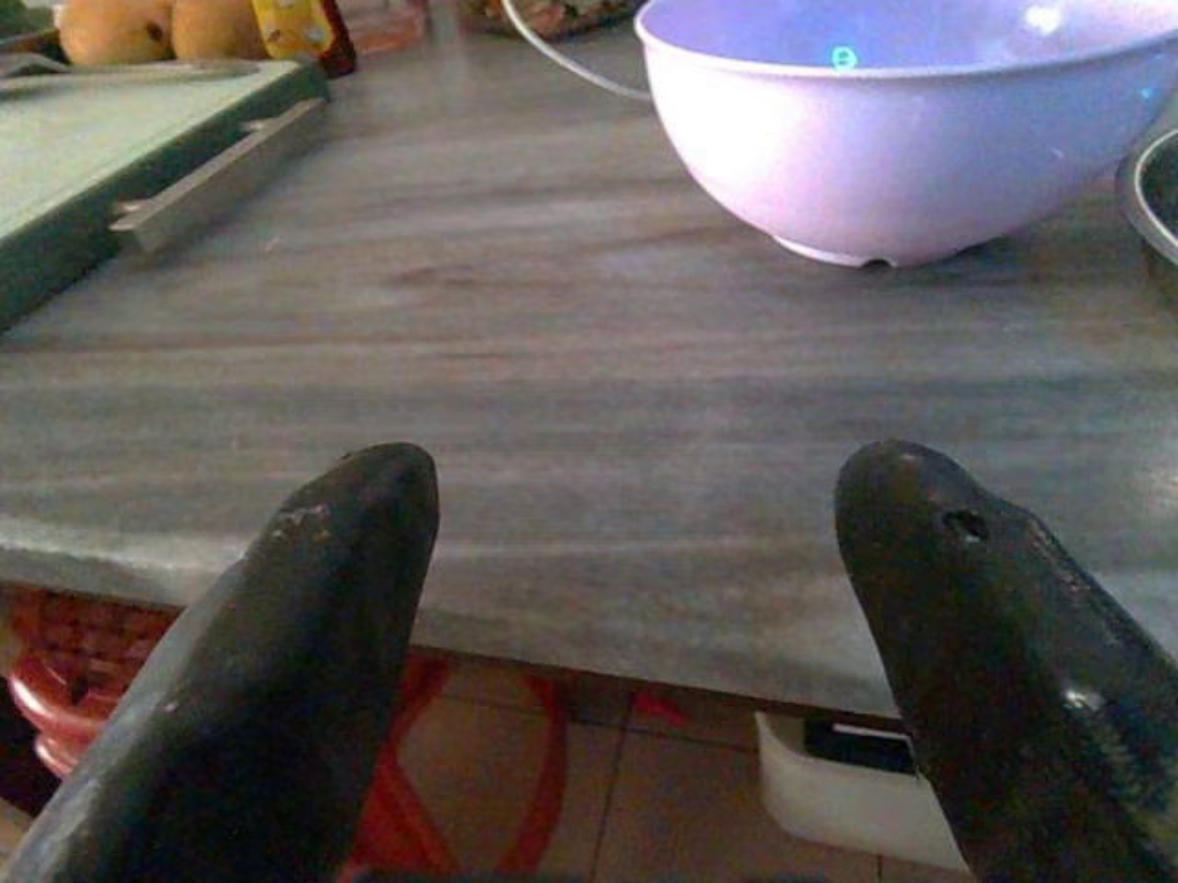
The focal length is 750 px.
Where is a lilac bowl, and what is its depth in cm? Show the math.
Location: (882, 129)
Endpoints: (667, 133), (1142, 133)
Size in pixels = 1142 - 667 = 475 px
Physical size ≈ 10.6 cm
Depth = focal length * physical size / size in pixels = 750 * 10.6 / 475 = 16.7 cm
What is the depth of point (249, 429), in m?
0.188
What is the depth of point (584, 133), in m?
0.311
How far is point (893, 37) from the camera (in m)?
0.246
